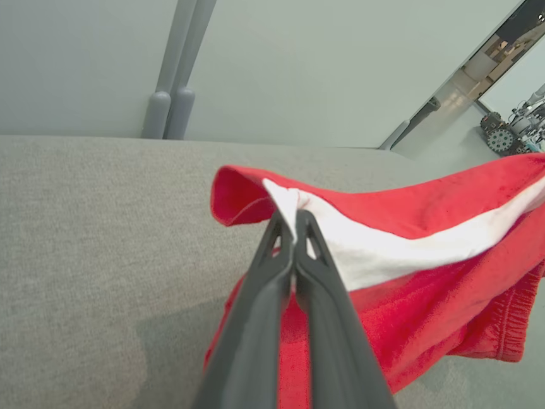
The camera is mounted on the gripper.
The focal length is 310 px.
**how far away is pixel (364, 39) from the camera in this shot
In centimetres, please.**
69.9 centimetres.

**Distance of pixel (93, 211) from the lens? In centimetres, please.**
23.6 centimetres.

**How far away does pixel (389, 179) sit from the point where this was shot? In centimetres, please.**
50.7 centimetres.

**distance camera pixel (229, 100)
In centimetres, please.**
67.1 centimetres.

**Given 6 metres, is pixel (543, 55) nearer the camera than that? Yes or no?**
Yes.

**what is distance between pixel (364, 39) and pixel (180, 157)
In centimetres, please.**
58.6 centimetres.

